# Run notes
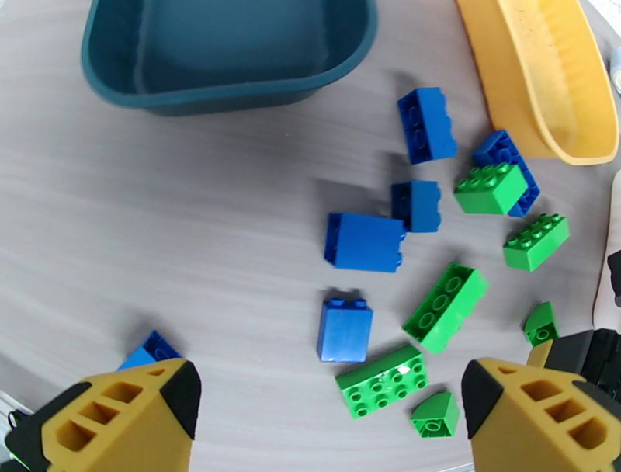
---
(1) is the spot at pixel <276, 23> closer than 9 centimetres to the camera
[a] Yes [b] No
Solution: [b] No
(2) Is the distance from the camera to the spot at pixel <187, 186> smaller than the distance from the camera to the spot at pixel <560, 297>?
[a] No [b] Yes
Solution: [b] Yes
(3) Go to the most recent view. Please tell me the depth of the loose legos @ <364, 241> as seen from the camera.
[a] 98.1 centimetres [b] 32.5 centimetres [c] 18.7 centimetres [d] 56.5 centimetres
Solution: [c] 18.7 centimetres
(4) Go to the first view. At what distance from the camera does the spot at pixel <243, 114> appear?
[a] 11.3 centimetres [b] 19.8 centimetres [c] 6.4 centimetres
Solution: [b] 19.8 centimetres
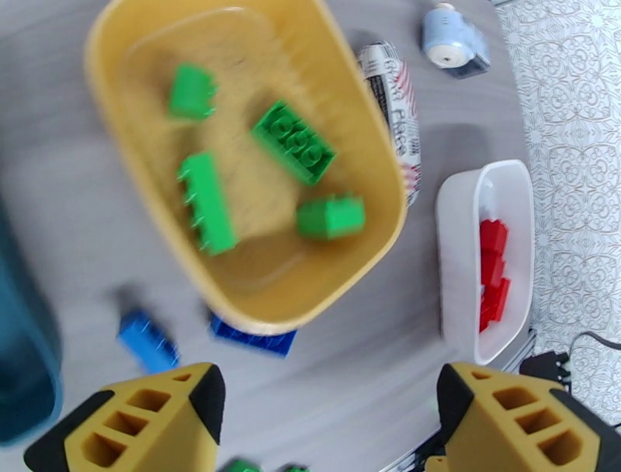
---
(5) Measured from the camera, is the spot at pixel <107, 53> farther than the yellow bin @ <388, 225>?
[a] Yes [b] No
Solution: [b] No
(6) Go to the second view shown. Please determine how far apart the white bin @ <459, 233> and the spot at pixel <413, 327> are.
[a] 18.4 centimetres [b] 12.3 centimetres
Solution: [b] 12.3 centimetres
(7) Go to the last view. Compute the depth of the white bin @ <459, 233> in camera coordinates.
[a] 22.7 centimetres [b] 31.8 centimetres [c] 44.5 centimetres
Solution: [b] 31.8 centimetres
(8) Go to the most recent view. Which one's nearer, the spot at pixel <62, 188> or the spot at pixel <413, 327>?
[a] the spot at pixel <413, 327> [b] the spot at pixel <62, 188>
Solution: [b] the spot at pixel <62, 188>
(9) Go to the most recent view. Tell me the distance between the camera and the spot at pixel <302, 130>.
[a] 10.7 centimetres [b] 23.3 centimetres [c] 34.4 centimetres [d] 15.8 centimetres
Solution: [b] 23.3 centimetres
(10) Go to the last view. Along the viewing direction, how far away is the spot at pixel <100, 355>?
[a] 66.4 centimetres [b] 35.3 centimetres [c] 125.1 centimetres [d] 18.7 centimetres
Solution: [d] 18.7 centimetres
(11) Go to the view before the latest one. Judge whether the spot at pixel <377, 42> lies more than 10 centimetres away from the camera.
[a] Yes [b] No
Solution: [a] Yes
